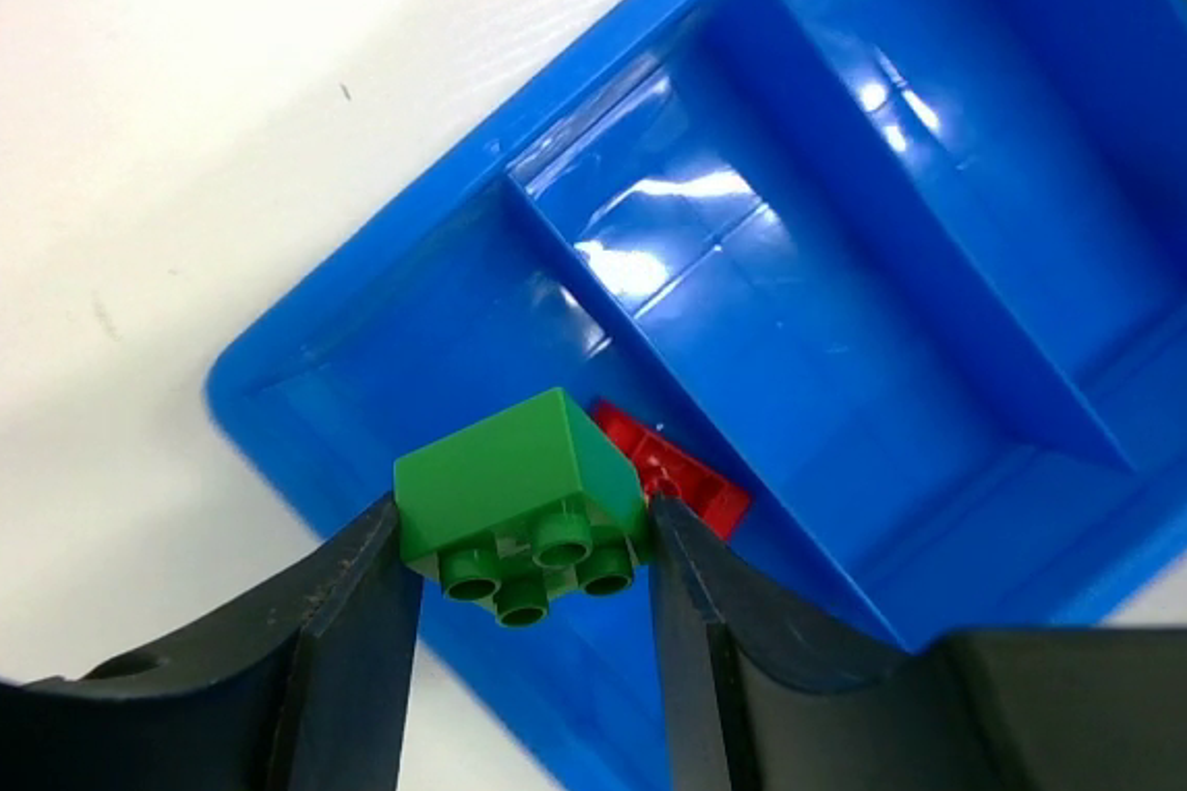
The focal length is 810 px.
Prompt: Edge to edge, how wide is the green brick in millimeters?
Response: around 39 millimeters

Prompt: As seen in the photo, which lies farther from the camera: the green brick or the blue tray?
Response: the blue tray

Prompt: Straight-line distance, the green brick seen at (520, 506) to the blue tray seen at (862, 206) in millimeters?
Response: around 181 millimeters

